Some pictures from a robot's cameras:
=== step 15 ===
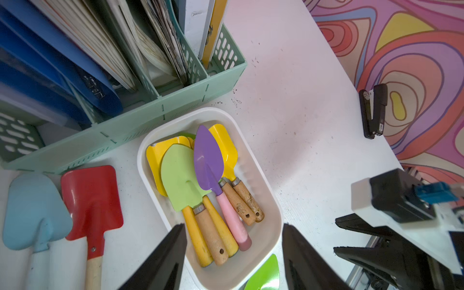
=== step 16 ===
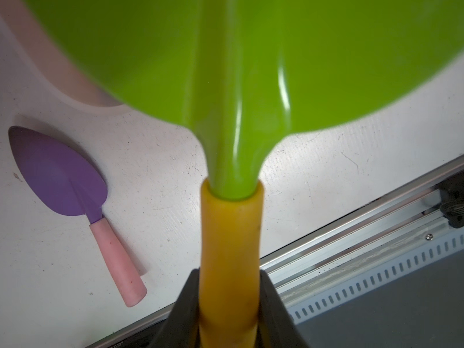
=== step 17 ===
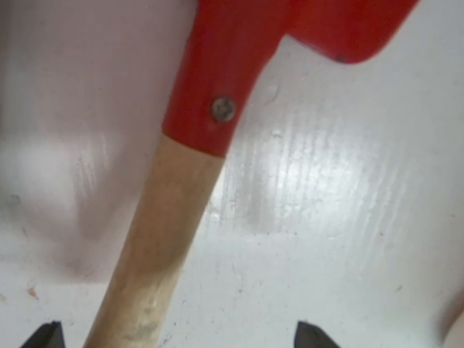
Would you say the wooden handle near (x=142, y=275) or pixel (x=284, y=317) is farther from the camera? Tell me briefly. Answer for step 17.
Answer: My answer is pixel (x=284, y=317).
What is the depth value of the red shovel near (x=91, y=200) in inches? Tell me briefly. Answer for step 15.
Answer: 9.3 inches from the camera.
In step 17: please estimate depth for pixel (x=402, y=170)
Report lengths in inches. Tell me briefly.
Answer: The depth is 4.4 inches.
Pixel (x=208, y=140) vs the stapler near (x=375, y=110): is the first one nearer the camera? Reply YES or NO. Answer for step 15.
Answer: YES
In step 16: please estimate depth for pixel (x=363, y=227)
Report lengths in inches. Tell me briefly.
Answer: It's roughly 10.5 inches from the lens.
